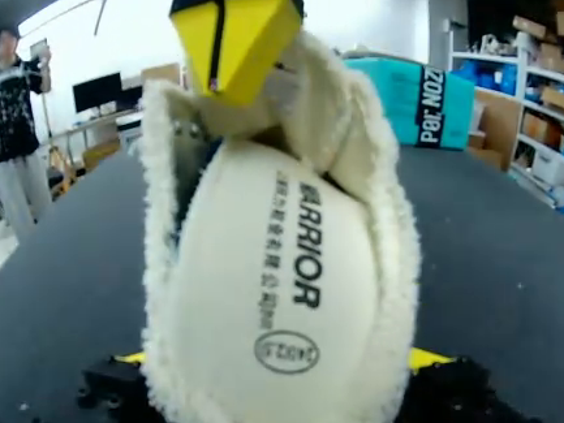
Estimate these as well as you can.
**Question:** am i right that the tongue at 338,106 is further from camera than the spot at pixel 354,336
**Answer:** Yes.

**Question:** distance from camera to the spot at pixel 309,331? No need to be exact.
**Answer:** 6 centimeters.

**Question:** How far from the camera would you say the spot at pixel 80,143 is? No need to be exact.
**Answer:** 280 centimeters.

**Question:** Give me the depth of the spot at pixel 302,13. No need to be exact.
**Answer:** 8 centimeters.

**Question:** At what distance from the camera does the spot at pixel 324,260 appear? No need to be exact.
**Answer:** 8 centimeters.

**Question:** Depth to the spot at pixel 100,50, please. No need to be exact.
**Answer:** 245 centimeters.

